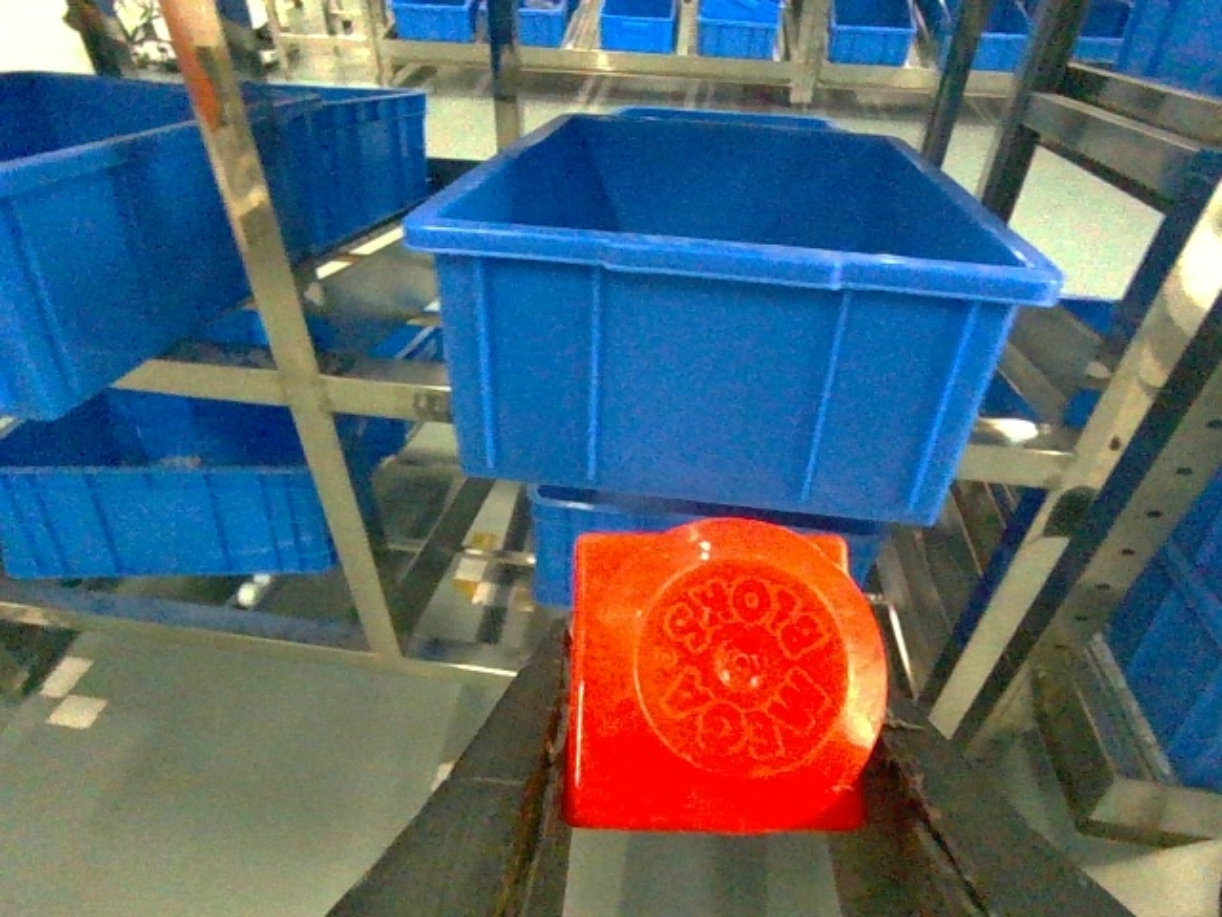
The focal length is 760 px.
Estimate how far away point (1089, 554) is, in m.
0.750
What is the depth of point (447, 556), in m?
1.127
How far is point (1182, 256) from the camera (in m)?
0.507
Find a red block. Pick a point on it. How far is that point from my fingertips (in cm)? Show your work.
Where the fingertips would meet: at (690, 647), depth ≈ 10.1 cm
Red block: at (716, 669), depth ≈ 7.6 cm
Ahead = object depth - fingertip depth = 7.6 - 10.1 = -2.5 cm
Right of the fingertips ≈ 0.0 cm
Down from the fingertips ≈ -0.4 cm
Straight-line distance = √(ahead² + right² + down²) = √((-2.5)² + 0.0² + (-0.4)²) = 2.5 cm
